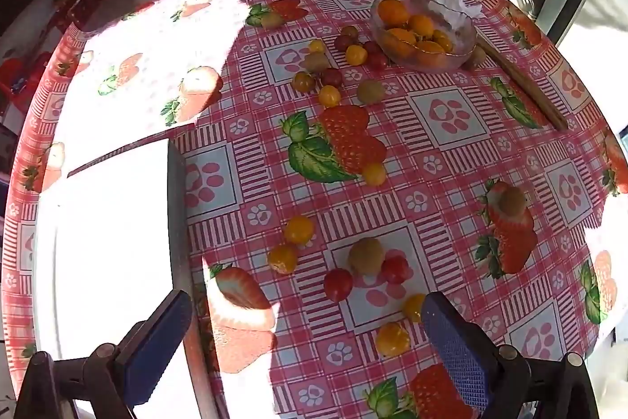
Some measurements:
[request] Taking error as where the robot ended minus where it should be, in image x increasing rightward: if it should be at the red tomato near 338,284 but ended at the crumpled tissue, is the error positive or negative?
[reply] positive
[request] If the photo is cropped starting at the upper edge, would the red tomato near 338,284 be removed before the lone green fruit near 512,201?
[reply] no
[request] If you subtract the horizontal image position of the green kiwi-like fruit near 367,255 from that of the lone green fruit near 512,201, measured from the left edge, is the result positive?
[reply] yes
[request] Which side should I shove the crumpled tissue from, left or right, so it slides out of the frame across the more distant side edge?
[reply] right
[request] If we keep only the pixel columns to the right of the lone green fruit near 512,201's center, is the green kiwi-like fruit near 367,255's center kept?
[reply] no
